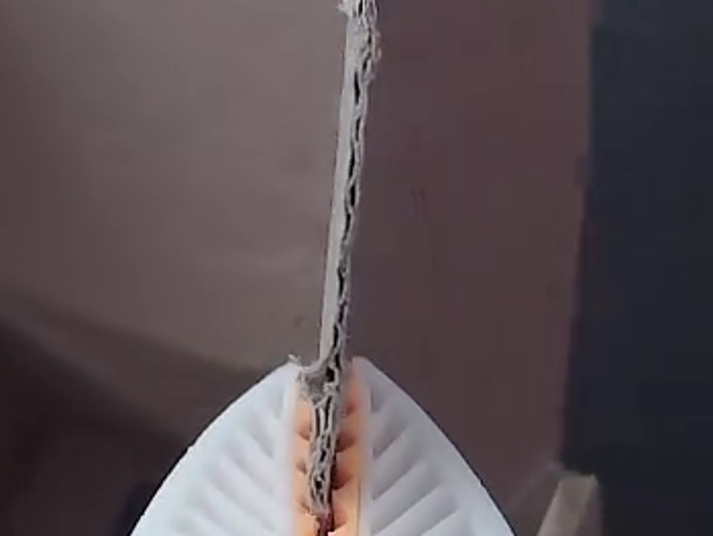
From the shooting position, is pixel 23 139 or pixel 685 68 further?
pixel 685 68

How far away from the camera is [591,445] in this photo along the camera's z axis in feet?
0.91

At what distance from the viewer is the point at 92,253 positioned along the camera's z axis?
0.830 feet

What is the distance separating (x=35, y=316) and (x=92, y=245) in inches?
1.55

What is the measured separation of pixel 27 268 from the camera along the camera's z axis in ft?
0.87

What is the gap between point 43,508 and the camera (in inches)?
11.89

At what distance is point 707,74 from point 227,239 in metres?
0.18

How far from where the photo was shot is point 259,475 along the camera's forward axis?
125 mm

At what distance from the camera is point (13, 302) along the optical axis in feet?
0.91

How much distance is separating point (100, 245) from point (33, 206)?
0.061 feet

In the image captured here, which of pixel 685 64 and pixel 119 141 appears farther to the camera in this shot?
pixel 685 64

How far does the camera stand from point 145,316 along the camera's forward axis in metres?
0.26

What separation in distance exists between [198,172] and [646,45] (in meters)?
0.18

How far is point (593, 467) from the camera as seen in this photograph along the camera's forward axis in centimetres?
27.4

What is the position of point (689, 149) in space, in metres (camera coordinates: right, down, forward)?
(0.099, -0.034, 0.318)

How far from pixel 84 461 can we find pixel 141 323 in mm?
66

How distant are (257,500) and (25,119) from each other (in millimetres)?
140

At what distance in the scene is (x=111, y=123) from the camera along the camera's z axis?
226 mm

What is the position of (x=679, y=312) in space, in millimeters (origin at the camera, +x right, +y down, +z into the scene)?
(87, 13, 291)

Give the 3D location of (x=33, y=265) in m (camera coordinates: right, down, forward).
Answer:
(-0.078, 0.000, 0.264)

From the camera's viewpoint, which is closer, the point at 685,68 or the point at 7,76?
the point at 7,76
